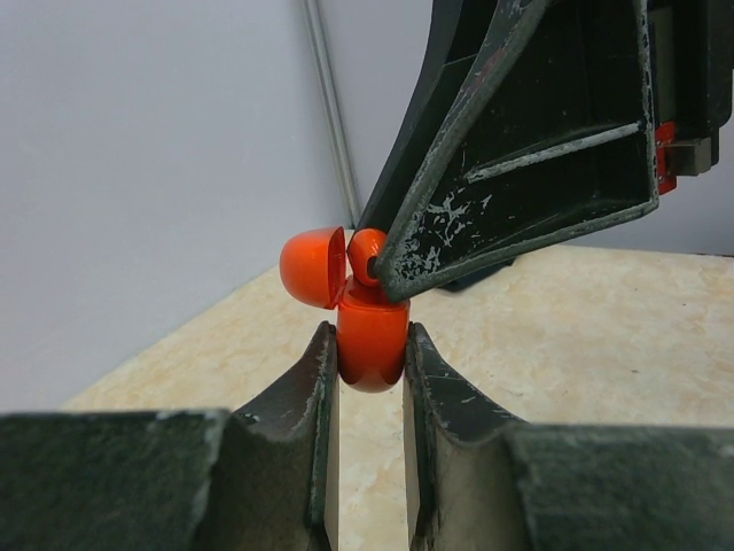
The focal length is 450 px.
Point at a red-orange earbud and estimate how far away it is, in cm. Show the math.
Pixel: (371, 321)
Edge pixels: (323, 229), (381, 389)
Apparent size = √((381 − 323)² + (389 − 229)²) = 170 px
Actual size ≈ 4.7 cm
Depth = focal length × actual size ÷ apparent size = 450 × 4.7 ÷ 170 = 12.4 cm
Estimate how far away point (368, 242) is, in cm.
11.9
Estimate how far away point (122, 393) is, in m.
0.576
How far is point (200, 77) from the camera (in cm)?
68.2
